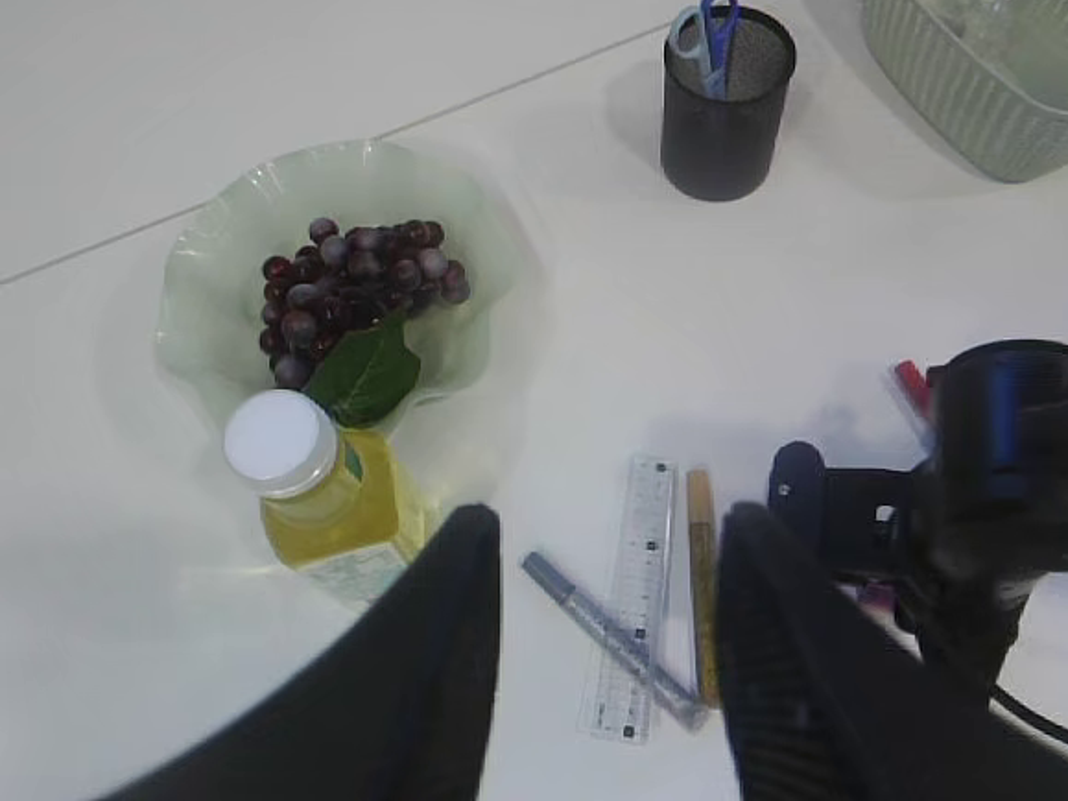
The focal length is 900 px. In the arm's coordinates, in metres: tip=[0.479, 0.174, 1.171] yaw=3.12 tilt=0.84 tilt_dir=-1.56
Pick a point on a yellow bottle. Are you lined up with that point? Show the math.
Yellow bottle: at (314, 497)
Where the gripper would land, going straight down: (625, 741)
Offset right in the picture ≈ -0.126 m
Offset up in the picture ≈ 0.081 m
Picture right, in the arm's axes = (cos(yaw), sin(yaw)) = (cos(3.12), sin(3.12)) = (-1.000, 0.022)
Picture up, in the arm's axes = (-sin(yaw), cos(yaw)) = (-0.022, -1.000)
Move = offset right × picture right + offset up × picture up = -0.126 × (-1.000, 0.022) + 0.081 × (-0.022, -1.000) = (0.124, -0.084) m
New position = tip + move = (0.479, 0.174) + (0.124, -0.084) = (0.603, 0.090) m
Distance to move = √(0.124² + (-0.084)²) = 0.150 m
Lined up (within 0.02 m)? 0.150 ≥ 0.02, so no
